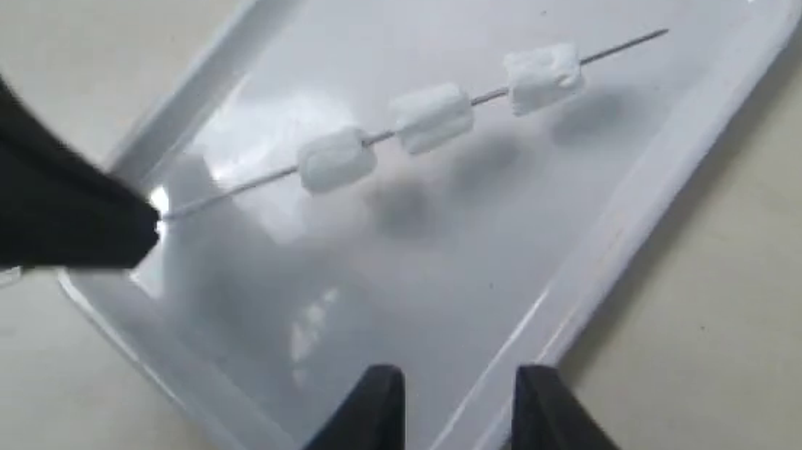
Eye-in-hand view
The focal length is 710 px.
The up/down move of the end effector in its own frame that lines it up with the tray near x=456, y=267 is 3.1 cm down.
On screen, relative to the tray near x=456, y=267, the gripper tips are lower.
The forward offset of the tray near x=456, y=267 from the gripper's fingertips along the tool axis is 13.2 cm.
